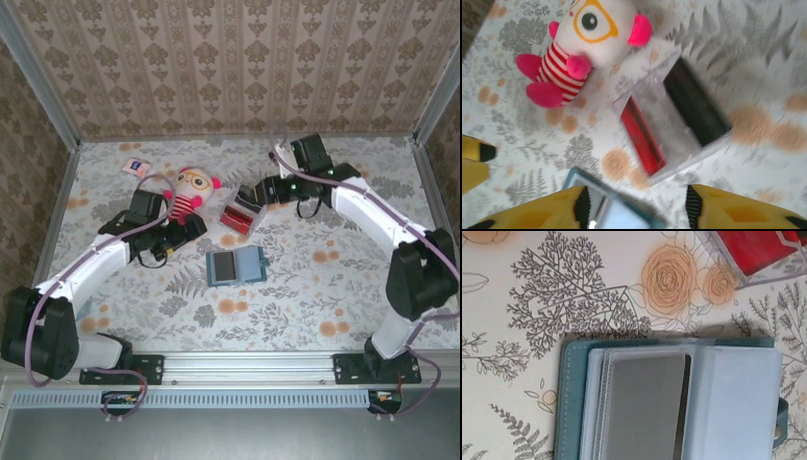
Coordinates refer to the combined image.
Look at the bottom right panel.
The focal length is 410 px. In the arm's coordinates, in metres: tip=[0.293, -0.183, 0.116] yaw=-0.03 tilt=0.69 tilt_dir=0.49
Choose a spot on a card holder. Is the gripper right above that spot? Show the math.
Card holder: pixel (670, 437)
Where the gripper would land: (490, 363)
Offset right in the image: about 0.095 m
Offset up in the image: about -0.058 m
Image right, in the arm's axes = (cos(yaw), sin(yaw)) = (cos(-0.03), sin(-0.03)) = (1.000, -0.030)
Image up, in the arm's axes = (-sin(yaw), cos(yaw)) = (0.030, 1.000)
Move = offset right * image right + offset up * image up = 0.095 * (1.000, -0.030) + (-0.058) * (0.030, 1.000) = (0.093, -0.061) m
Goal = tip + move = (0.293, -0.183) + (0.093, -0.061) = (0.386, -0.244) m
Length of the move = sqrt(0.093^2 + (-0.061)^2) = 0.111 m
Lined up (within 0.02 m)? 0.111 >= 0.02, so no
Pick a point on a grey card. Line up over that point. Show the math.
Grey card: pixel (641, 437)
Where the gripper would land: (490, 363)
Offset right in the image: about 0.076 m
Offset up in the image: about -0.053 m
Image right, in the arm's axes = (cos(yaw), sin(yaw)) = (cos(-0.03), sin(-0.03)) = (1.000, -0.030)
Image up, in the arm's axes = (-sin(yaw), cos(yaw)) = (0.030, 1.000)
Move = offset right * image right + offset up * image up = 0.076 * (1.000, -0.030) + (-0.053) * (0.030, 1.000) = (0.074, -0.055) m
Goal = tip + move = (0.293, -0.183) + (0.074, -0.055) = (0.367, -0.238) m
Length of the move = sqrt(0.074^2 + (-0.055)^2) = 0.092 m
Lined up already (within 0.02 m)? 0.092 >= 0.02, so no
